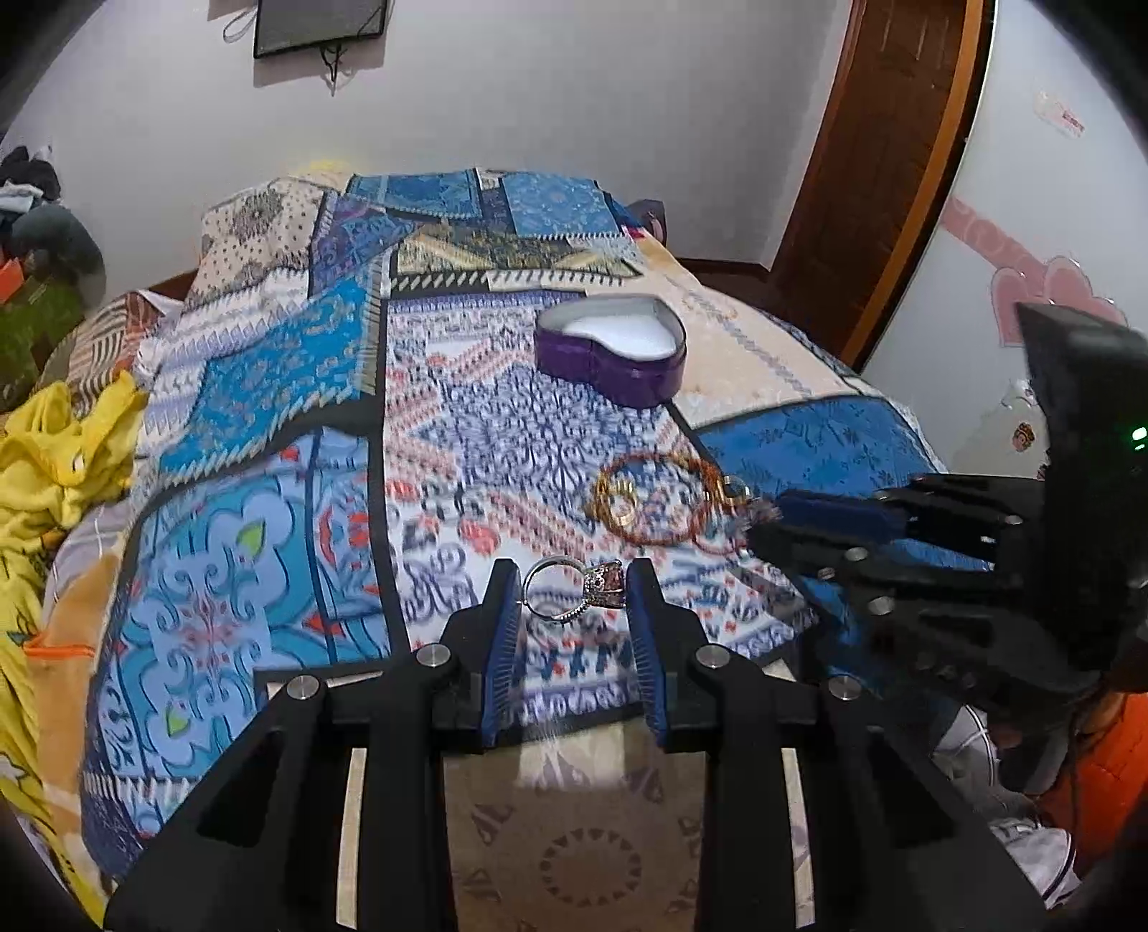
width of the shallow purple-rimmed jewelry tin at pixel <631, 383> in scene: 9 centimetres
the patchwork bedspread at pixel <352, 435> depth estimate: 20 centimetres
